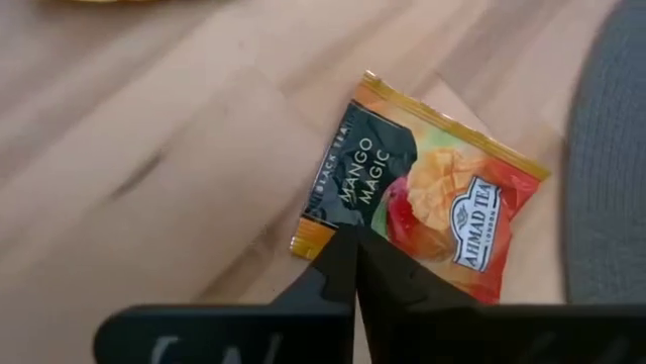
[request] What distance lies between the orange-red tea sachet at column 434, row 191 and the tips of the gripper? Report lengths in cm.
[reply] 3.1
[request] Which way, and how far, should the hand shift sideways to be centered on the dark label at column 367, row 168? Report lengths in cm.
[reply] 0.3 right
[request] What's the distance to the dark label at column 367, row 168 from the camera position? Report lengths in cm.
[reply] 10.3
